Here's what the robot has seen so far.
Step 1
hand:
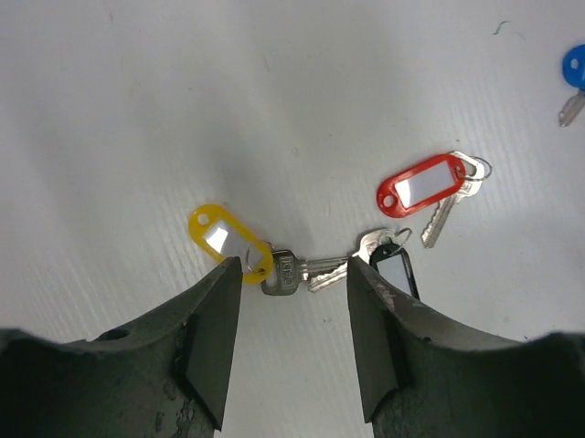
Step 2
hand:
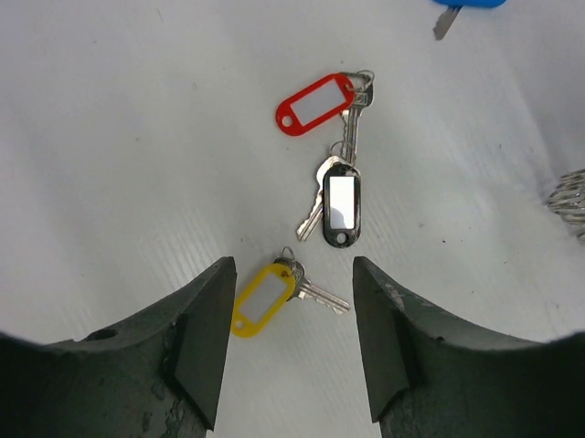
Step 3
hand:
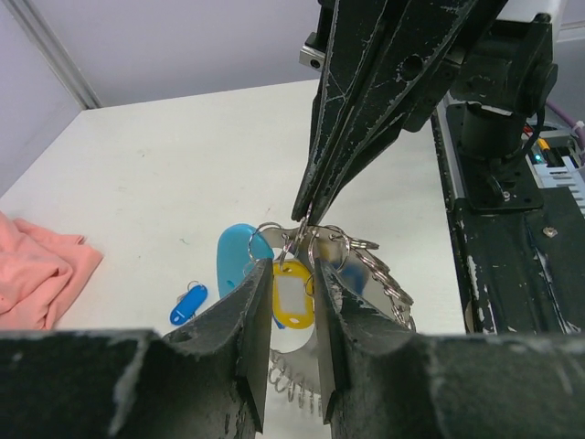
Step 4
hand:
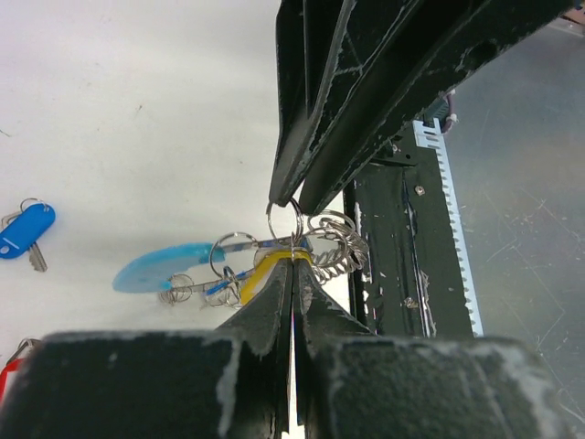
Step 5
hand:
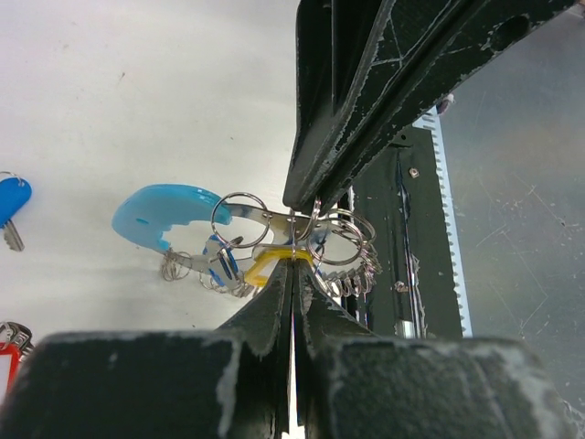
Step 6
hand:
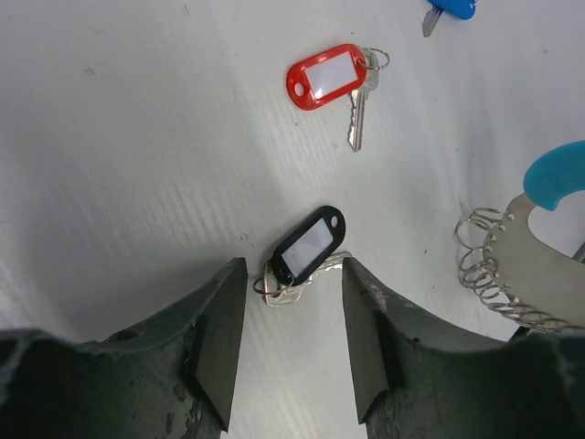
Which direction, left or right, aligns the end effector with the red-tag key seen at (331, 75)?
The red-tag key seen at (331, 75) lies to the gripper's right.
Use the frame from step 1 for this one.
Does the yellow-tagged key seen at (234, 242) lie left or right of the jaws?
Measured against the claw, the yellow-tagged key seen at (234, 242) lies left.
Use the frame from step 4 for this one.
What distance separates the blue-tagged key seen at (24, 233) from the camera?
The depth of the blue-tagged key seen at (24, 233) is 262 millimeters.
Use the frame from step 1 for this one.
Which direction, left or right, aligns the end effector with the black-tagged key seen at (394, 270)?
For alignment with the black-tagged key seen at (394, 270), the direction of travel is right.
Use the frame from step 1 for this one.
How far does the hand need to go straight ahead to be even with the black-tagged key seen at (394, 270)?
The forward distance from the fingertips along the approach axis to the black-tagged key seen at (394, 270) is 18 millimeters.
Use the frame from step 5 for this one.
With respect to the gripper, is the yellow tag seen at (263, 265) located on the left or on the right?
Measured against the claw, the yellow tag seen at (263, 265) lies left.
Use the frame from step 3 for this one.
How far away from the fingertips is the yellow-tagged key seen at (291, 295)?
The Euclidean distance from the gripper fingertips to the yellow-tagged key seen at (291, 295) is 24 millimeters.
